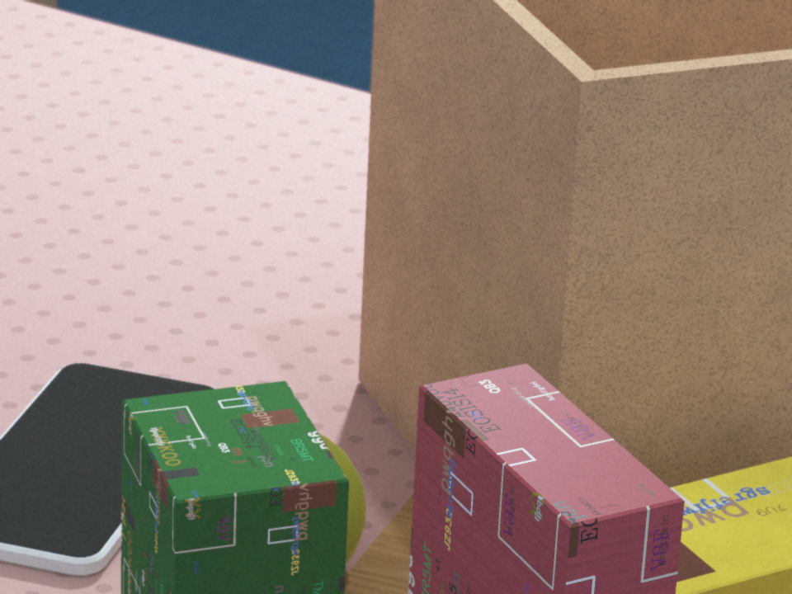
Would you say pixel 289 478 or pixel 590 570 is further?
pixel 289 478

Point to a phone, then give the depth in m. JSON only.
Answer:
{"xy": [70, 469], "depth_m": 1.252}

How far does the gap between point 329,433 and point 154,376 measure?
8.1 centimetres

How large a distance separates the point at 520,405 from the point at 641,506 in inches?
2.55

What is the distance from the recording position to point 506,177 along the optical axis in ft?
3.797

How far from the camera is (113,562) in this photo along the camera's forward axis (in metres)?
1.206

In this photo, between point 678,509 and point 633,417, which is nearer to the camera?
point 678,509

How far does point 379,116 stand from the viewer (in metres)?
1.280

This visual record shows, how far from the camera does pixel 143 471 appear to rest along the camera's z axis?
1047mm

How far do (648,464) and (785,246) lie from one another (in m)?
0.097

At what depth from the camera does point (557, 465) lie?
89.0 centimetres

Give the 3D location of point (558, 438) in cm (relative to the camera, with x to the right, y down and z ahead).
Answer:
(4.7, 4.1, 90.5)

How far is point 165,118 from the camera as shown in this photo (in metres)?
1.593

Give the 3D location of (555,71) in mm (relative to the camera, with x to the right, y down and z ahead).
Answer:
(56, -80, 1102)

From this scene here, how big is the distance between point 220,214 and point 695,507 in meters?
0.442

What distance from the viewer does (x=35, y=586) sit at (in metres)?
1.188

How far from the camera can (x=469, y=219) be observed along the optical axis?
119.9 cm

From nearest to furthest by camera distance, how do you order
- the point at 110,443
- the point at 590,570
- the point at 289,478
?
the point at 590,570 → the point at 289,478 → the point at 110,443
